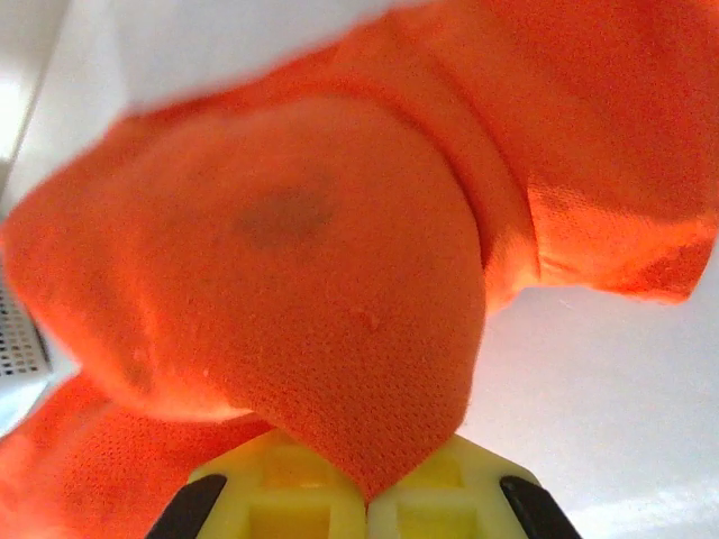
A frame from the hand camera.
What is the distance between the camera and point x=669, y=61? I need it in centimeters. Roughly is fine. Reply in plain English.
Around 15 cm.
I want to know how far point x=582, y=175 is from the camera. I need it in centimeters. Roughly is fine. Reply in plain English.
I'd estimate 15 cm.
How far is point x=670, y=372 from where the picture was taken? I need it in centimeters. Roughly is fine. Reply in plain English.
Point x=670, y=372 sits about 17 cm away.
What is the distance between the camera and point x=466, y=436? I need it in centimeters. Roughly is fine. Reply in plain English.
Close to 23 cm.
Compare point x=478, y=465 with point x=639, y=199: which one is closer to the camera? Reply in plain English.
Looks like point x=478, y=465.
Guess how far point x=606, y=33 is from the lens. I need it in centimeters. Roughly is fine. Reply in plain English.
16 cm.
